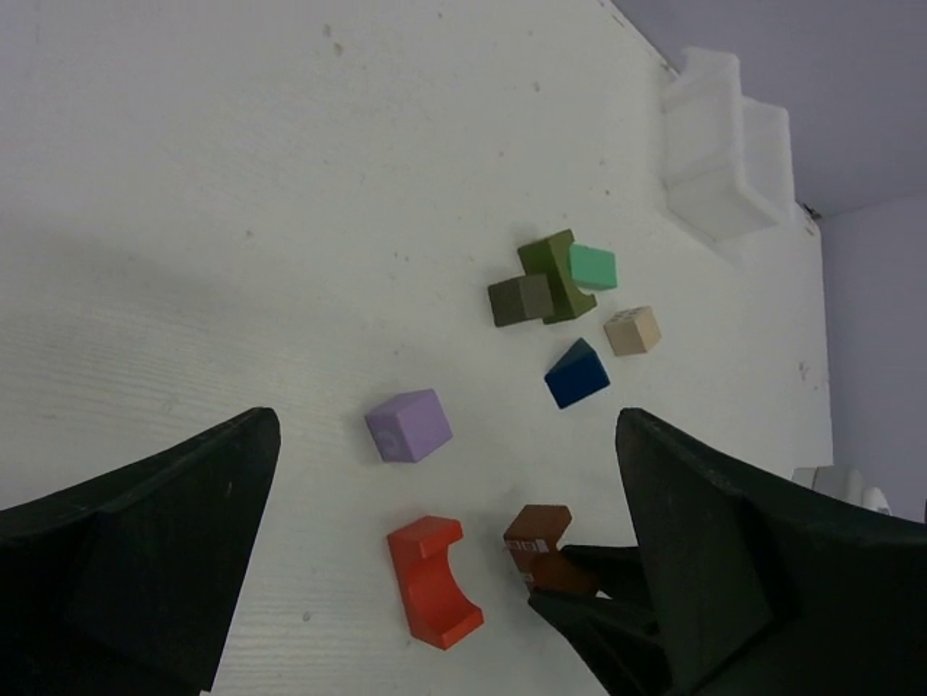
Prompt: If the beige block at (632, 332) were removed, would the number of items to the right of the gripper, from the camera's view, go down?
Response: yes

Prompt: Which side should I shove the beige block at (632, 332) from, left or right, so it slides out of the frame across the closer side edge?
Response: left

